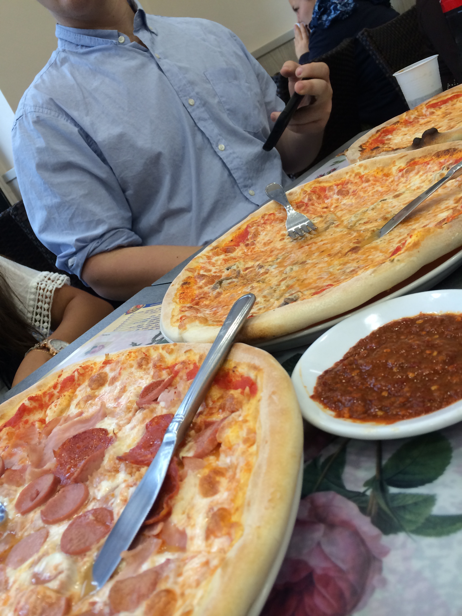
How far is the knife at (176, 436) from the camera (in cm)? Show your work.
Edges: (252, 294), (95, 585)
Actual size parallel to the image plane ≈ 19.3 cm
Apparent size = √((252 − 95)² + (585 − 294)²) = 331 px
Focal length ≈ 530 px
Depth = focal length × actual size / apparent size = 530 × 19.3 / 331 = 30.9 cm
